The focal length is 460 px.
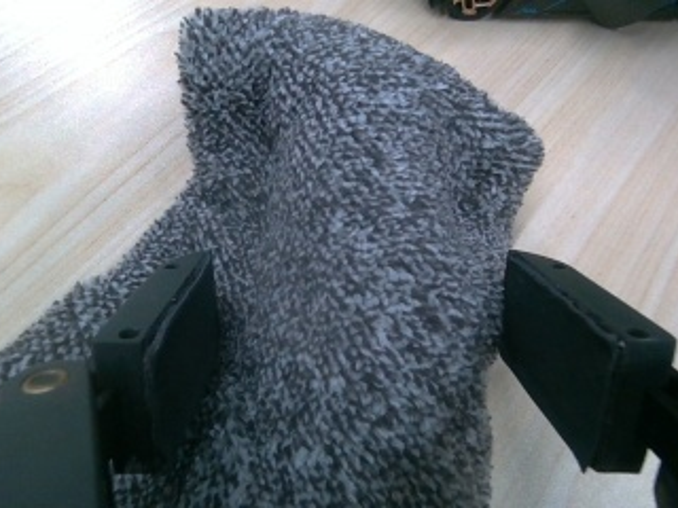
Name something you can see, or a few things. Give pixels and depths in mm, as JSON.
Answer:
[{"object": "grey terry sock", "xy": [363, 212], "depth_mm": 83}]

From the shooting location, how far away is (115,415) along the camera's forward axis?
6.1cm

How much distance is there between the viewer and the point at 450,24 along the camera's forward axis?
172 millimetres

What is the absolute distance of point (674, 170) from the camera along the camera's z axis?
0.499 feet

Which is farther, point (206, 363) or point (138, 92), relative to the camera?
point (138, 92)

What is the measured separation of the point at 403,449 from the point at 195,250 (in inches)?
2.53

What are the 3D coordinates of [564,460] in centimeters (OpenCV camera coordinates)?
(5.4, 5.0, 11.3)

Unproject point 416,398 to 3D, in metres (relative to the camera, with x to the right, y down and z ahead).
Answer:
(0.011, 0.021, 0.068)

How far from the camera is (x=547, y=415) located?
82mm

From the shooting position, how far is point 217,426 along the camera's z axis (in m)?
0.083

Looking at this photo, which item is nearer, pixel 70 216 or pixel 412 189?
pixel 412 189

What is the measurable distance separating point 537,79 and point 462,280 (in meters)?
0.116

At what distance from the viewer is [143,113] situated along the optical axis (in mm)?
144

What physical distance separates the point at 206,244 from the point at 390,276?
0.050 meters

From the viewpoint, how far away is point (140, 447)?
62mm

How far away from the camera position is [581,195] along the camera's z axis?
145 mm

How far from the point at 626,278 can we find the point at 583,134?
0.051 meters
